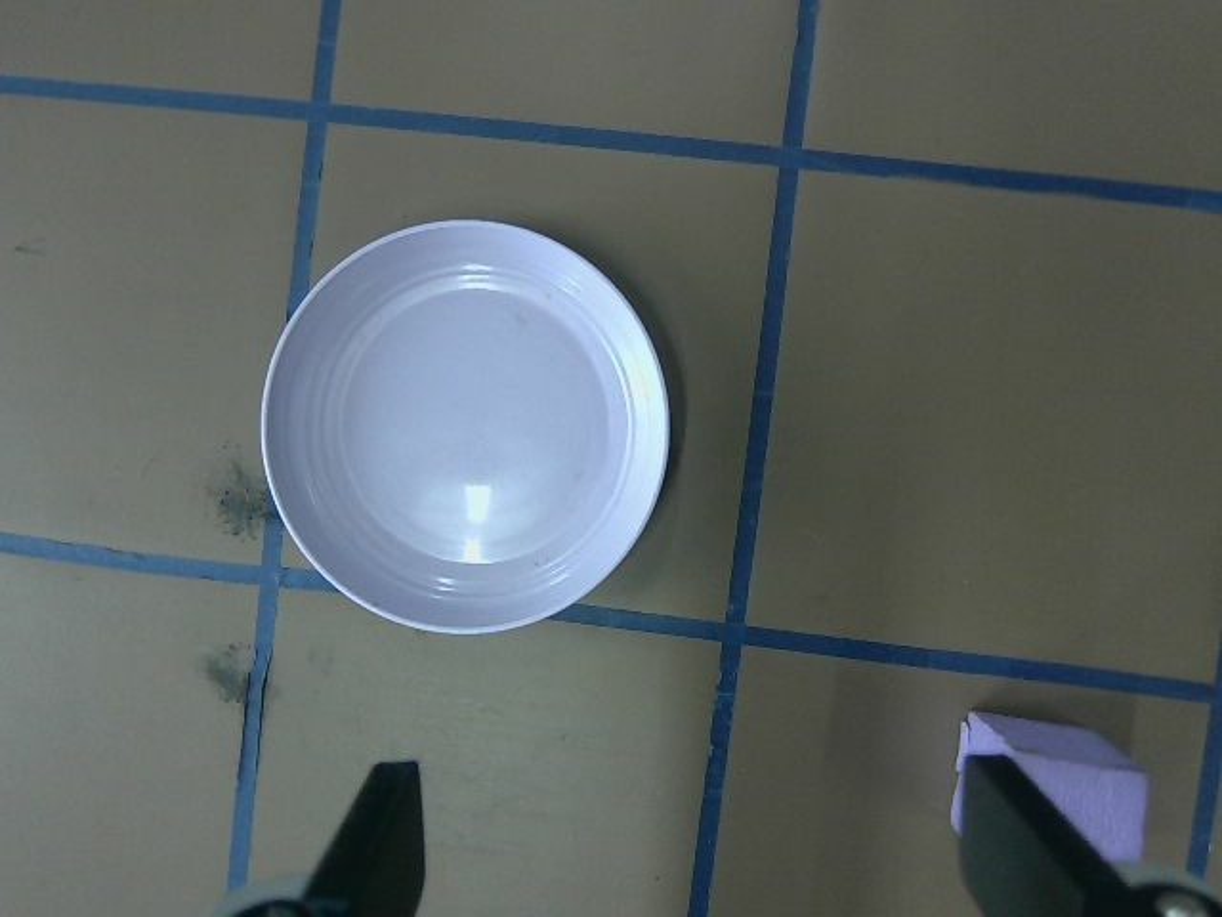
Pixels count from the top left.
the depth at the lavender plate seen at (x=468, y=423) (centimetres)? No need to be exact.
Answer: The depth is 45 centimetres.
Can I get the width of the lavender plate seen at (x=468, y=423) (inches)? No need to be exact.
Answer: That'd be about 8 inches.
